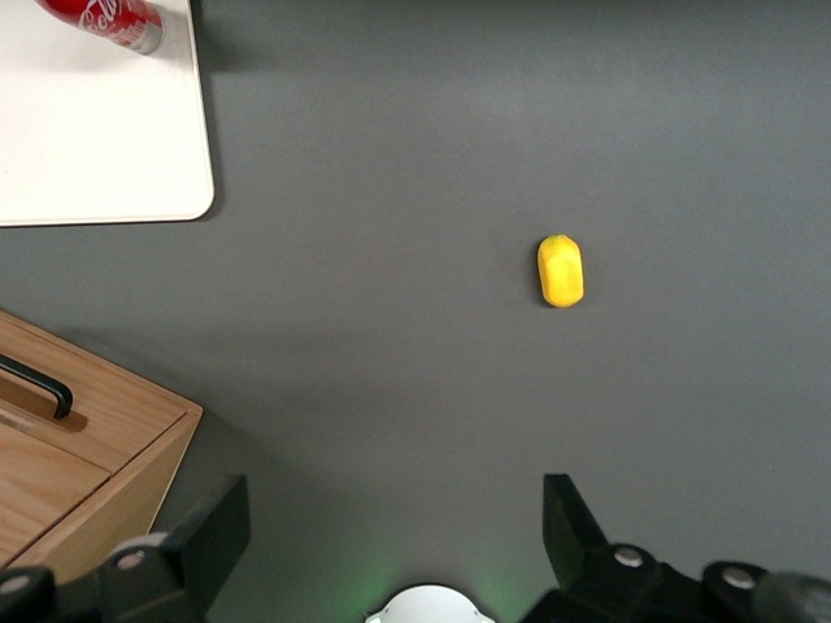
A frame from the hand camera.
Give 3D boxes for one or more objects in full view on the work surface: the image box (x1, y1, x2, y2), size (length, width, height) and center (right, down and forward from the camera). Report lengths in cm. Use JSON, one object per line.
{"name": "yellow block", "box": [538, 235, 584, 308], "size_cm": [7.9, 4.3, 4.8], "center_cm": [16.0, -4.7, 56.1]}

